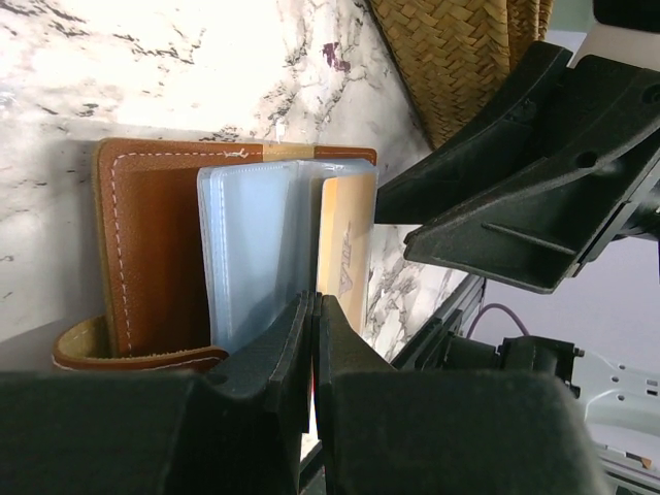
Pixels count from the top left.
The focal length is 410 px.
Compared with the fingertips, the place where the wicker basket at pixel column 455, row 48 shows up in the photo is higher.
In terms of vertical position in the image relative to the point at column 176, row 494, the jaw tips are further up.
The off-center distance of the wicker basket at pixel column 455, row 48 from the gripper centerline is 6.6 cm right.
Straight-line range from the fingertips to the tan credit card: 4.7 cm.
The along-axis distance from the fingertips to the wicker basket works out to 12.0 cm.
